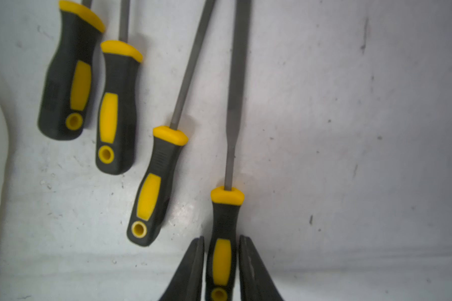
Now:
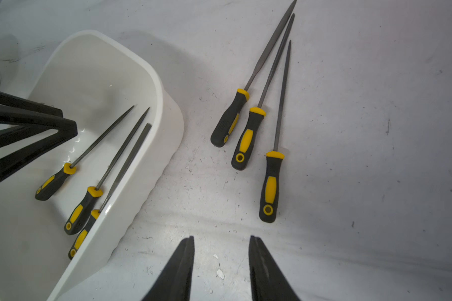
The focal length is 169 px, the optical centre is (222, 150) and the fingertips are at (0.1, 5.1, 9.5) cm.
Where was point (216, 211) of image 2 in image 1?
[109, 241]
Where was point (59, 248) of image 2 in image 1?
out of view
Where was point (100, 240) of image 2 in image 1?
out of view
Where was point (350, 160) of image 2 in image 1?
[302, 115]
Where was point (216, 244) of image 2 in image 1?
[122, 286]
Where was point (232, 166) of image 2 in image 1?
[102, 171]
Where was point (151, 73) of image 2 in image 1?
out of view
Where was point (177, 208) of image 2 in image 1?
[51, 249]
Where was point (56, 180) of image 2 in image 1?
out of view
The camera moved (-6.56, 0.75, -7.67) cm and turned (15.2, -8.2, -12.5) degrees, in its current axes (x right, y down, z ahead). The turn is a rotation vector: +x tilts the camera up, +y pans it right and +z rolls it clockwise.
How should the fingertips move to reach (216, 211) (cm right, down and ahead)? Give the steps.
Match in image 1: (109, 241)
Lens distortion: small
Corrected for the turn = (109, 241) rotated by (-15.2, 8.2, 12.5) degrees = (103, 268)
Shift in x = 103 - 216 = -113 px
Pixels from centre = 103 - 222 = -119 px
Depth = (focal length × move right - pixels from centre × move ahead) / shift = (169 × (-6.56) - (-119) × (-7.67)) / (-113) = (-1108.64 - 912.73) / (-113) = -2021.37 / (-113) = 17.9 cm
Right of the camera ≈ -0.6 cm
Down from the camera ≈ 6.0 cm
Offset = (right, down, depth) - fingertips = (-0.6, 6.0, 17.9) - (0.1, 5.1, 9.5) = (-0.7, 0.9, 8.4) cm
Between the fingers? no
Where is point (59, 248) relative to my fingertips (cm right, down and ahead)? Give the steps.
Match in image 1: out of view, so can't triangulate
Estimated depth ≈ 21.4 cm
Right of the camera ≈ -20.7 cm
Down from the camera ≈ 11.6 cm
Offset = (right, down, depth) - fingertips = (-20.7, 11.6, 21.4) - (0.1, 5.1, 9.5) = (-20.8, 6.5, 11.9) cm
Between the fingers? no
